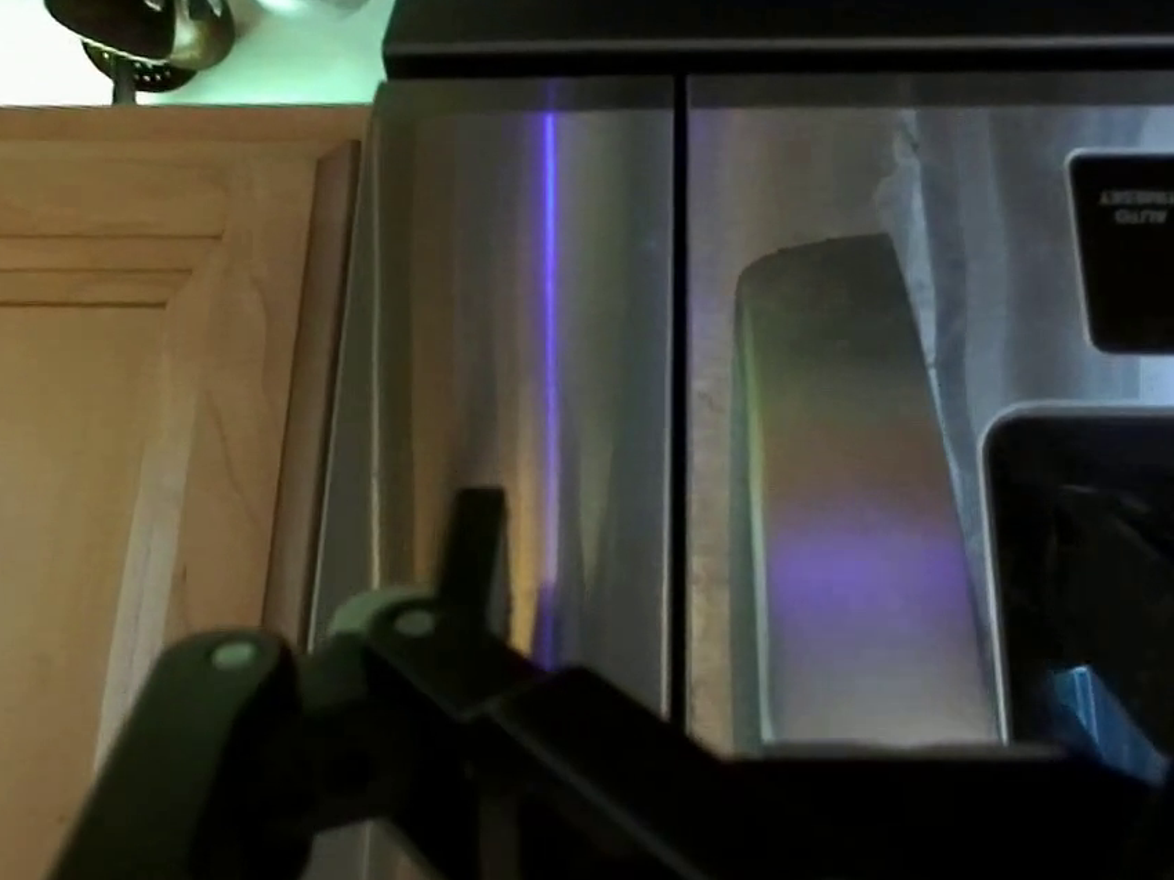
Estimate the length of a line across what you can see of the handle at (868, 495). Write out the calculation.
Real span ≈ 4.0 cm
Opposite edges: (747, 514), (949, 483)
Span in pixels = √((949 - 747)² + (514 - 483)²) = 204 px
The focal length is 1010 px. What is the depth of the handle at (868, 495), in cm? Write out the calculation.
Distance = focal length · real span / span in pixels = 1010 · 4.0 / 204 = 19.8 cm
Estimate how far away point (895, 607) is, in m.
0.188
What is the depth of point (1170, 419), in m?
0.208
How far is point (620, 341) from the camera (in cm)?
21.8
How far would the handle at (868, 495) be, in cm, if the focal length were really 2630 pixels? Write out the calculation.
Distance = focal length · real span / span in pixels = 2630 · 4.0 / 204 = 51.6 cm
